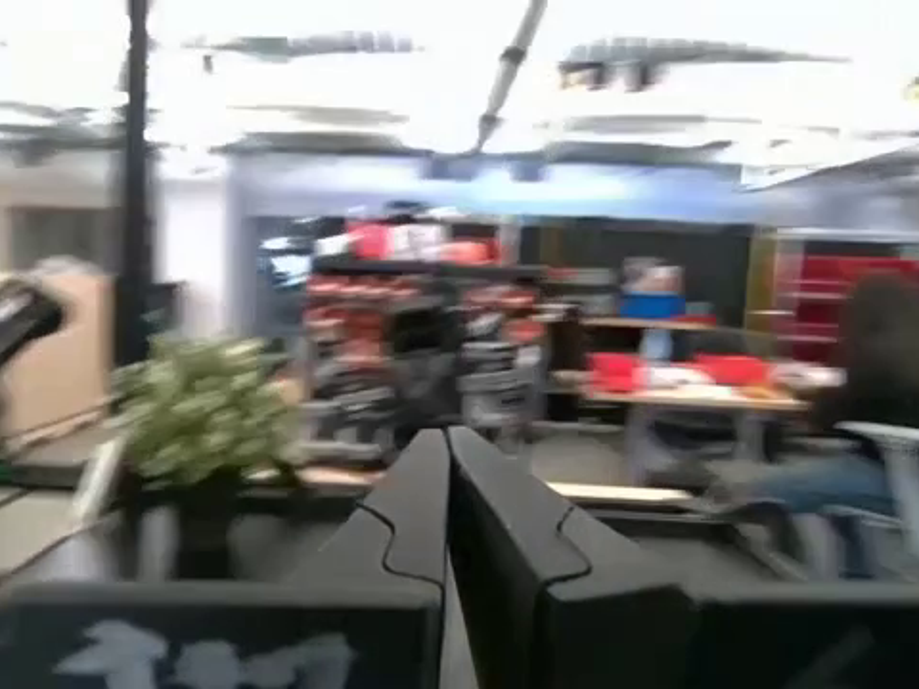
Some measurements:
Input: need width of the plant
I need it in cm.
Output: 15.0 centimeters.
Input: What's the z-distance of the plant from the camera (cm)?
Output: 56.2 centimeters.
